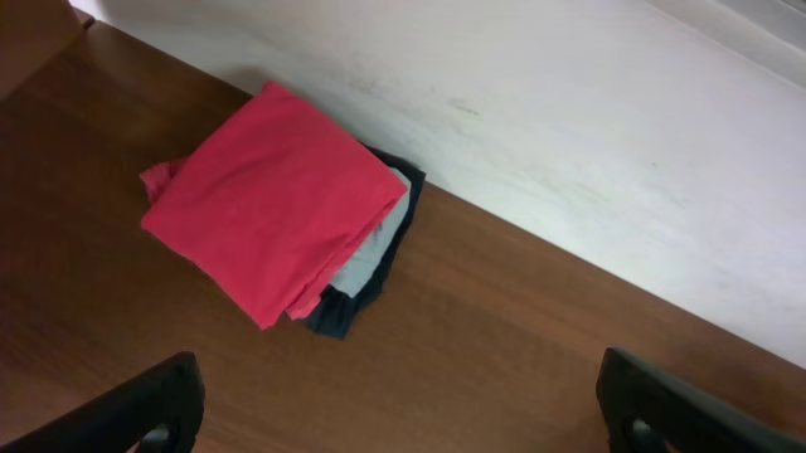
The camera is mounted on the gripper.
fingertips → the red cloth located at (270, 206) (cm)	38.3
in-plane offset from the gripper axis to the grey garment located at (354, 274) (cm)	left 5.7, down 18.4
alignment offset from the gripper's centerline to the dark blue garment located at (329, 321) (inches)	left 3.5, down 9.6
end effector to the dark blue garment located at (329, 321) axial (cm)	31.8
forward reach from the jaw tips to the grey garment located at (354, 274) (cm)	32.8
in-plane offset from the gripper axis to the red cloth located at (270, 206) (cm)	left 14.6, down 10.3
